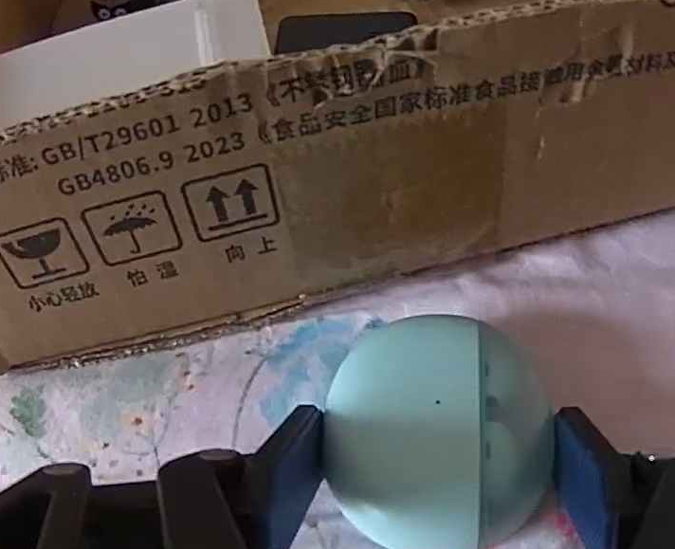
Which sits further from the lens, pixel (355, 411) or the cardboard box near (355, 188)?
the cardboard box near (355, 188)
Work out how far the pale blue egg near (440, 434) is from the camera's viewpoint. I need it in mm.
131 millimeters
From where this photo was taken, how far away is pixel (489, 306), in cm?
19 centimeters
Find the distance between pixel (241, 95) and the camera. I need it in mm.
139 millimeters
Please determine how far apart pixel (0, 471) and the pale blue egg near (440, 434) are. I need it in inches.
5 inches
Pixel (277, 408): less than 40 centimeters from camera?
yep
